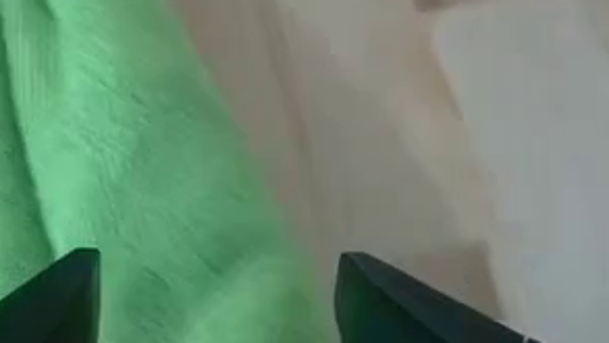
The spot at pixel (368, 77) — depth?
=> The camera is 19.7 cm from the spot at pixel (368, 77).
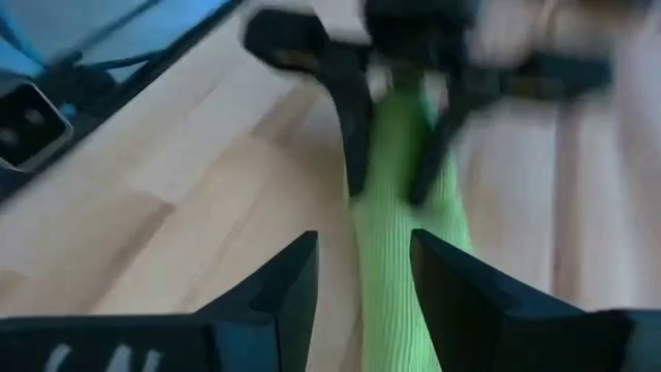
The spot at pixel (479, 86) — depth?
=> The camera is 17.5 cm from the spot at pixel (479, 86).
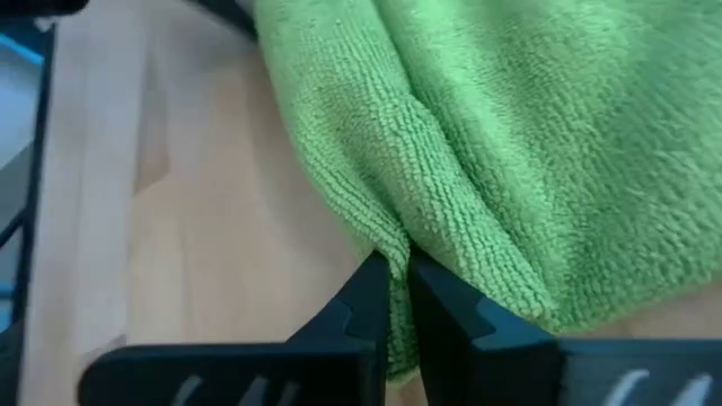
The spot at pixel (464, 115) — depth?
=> The camera is 10.7 cm from the spot at pixel (464, 115).
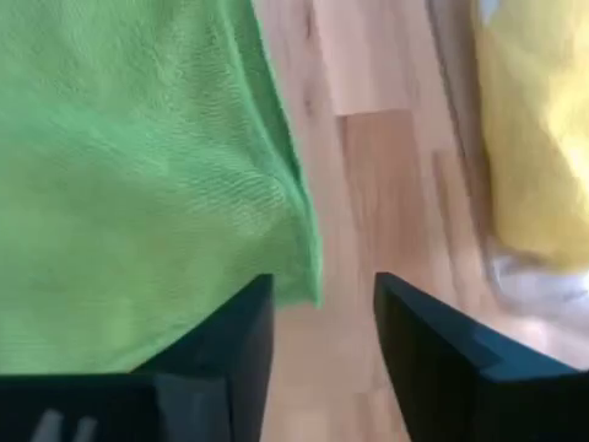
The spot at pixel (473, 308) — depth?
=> The camera is 18.3 cm from the spot at pixel (473, 308).
